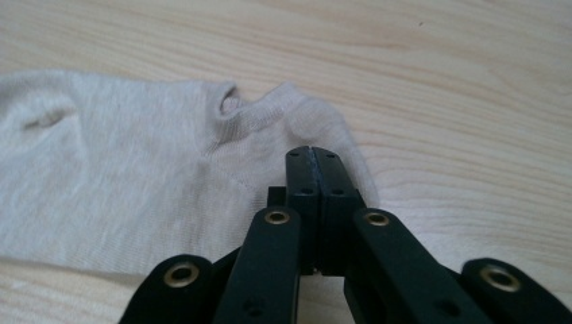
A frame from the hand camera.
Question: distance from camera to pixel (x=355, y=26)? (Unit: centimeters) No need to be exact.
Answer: 16 cm

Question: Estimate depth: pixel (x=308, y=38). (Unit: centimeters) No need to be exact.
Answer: 16 cm

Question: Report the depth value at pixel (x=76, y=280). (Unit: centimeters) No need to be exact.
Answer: 10 cm

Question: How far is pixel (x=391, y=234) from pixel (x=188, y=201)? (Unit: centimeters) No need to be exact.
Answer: 6 cm

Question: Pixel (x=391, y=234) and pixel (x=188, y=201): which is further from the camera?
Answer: Pixel (x=188, y=201)

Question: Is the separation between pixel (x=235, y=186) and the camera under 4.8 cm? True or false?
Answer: False

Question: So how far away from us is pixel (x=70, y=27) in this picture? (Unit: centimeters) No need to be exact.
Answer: 15 cm

